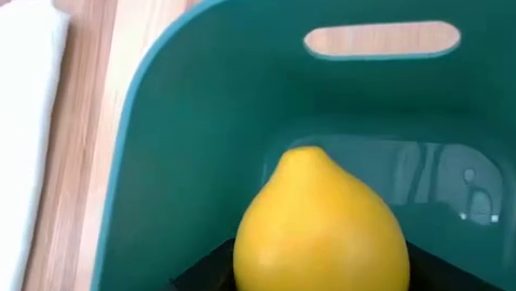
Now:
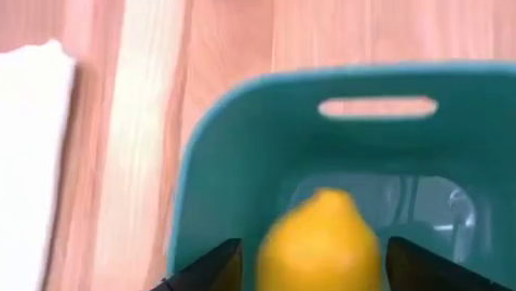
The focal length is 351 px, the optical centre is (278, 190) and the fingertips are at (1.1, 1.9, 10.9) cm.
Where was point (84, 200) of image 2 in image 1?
[73, 175]
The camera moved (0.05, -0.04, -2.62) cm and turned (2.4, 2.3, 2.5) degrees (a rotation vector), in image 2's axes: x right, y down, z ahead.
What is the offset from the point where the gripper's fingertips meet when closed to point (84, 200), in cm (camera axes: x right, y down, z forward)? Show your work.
Same point in image 1: (73, 175)
Lens distortion: small
Without the rotation = (73, 175) rotated by (-2.4, -2.3, -2.5) degrees = (54, 199)
Shift in x = 54 - 84 = -30 px
Pixels from centre = 54 - 278 = -224 px
Depth = (focal length · move right - pixels from centre · move ahead) / shift = (351 · 0.05 - (-224) · (-2.62)) / (-30) = (17.55 - 586.88) / (-30) = -569.33 / (-30) = 19.0 cm
Right of the camera = (x - centre x) · depth / focal length = (84 - 278) · 19.0 / 351 = -10.5 cm
Down from the camera = (y - centre y) · depth / focal length = (200 - 190) · 19.0 / 351 = 0.5 cm
From the fingertips = (right, down, depth) - fingertips = (-10.5, 0.5, 19.0) - (1.1, 1.9, 10.9) = (-11.6, -1.4, 8.1) cm
Between the fingers? no
